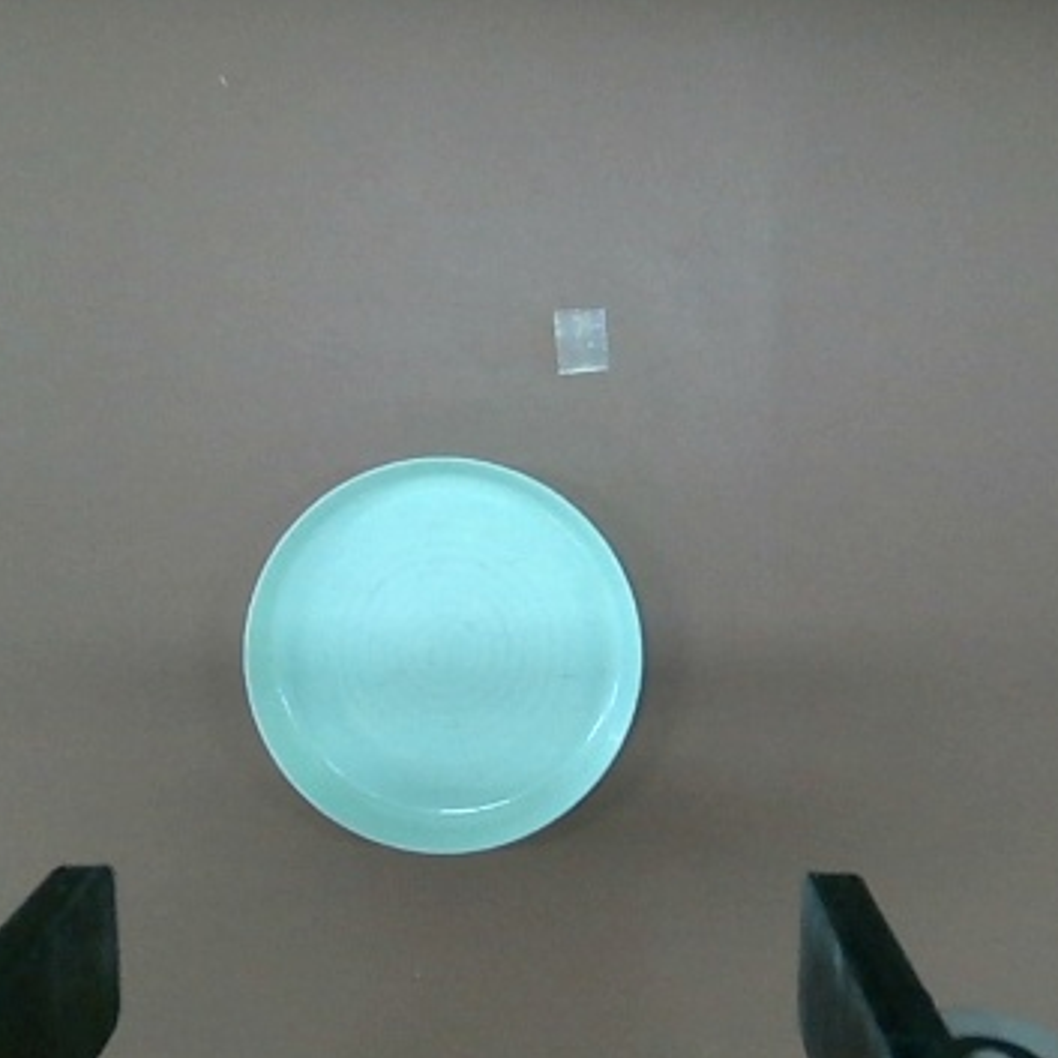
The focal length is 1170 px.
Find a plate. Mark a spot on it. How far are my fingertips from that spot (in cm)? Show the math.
Where the fingertips would meet: pixel (463, 898), depth: about 16.4 cm
Plate: pixel (445, 624), depth: about 55.2 cm
Forward = object depth - fingertip depth = 55.2 - 16.4 = 38.8 cm
Right of the fingertips: about -3.3 cm
Down from the fingertips: about 1.6 cm
Total distance = sqrt(forward^2 + right^2 + down^2) = sqrt(38.8^2 + (-3.3)^2 + 1.6^2) = 39.0 cm
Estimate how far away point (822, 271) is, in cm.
54.5
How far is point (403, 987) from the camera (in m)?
0.556
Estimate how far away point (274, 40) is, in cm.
54.7
